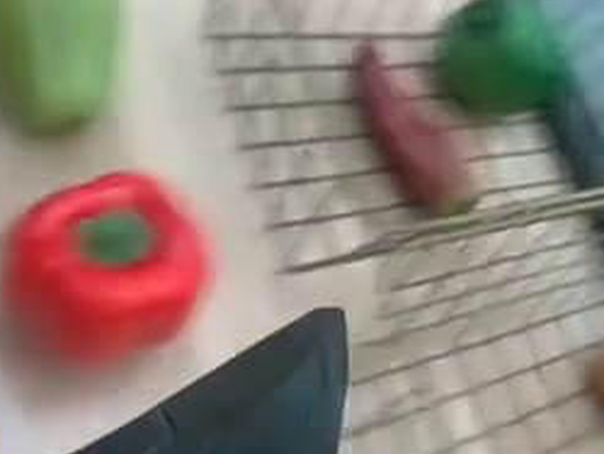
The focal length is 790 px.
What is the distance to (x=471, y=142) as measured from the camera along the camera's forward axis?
0.535m

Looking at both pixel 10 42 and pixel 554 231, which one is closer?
pixel 10 42

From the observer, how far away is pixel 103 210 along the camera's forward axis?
340 millimetres

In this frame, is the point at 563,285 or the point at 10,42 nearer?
the point at 10,42

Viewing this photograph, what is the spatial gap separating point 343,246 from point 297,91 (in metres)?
0.105

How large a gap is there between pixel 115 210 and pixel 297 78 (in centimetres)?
19.4

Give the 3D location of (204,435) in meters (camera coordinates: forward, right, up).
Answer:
(0.072, -0.008, -0.018)

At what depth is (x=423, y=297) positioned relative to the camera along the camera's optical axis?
46.5cm

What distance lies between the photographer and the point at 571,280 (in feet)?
1.694

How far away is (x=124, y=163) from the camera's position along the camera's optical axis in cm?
43.1

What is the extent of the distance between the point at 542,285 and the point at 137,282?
286 millimetres

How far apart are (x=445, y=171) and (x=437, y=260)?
5.6 cm

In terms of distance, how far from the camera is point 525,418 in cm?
45.5

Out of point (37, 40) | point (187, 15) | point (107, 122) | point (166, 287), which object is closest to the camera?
point (166, 287)

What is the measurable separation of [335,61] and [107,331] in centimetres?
26.3

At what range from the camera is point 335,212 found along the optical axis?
18.44 inches

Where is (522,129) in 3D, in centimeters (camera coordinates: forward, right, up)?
(56.0, 16.3, 7.2)

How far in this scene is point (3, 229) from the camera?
0.394 metres

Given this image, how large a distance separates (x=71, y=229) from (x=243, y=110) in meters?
0.167

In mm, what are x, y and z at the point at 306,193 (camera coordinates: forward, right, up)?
(466, 5, 20)

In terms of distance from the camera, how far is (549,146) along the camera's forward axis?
1.851 feet

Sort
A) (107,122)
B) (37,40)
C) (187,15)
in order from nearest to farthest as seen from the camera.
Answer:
(37,40) < (107,122) < (187,15)

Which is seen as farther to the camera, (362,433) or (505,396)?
(505,396)
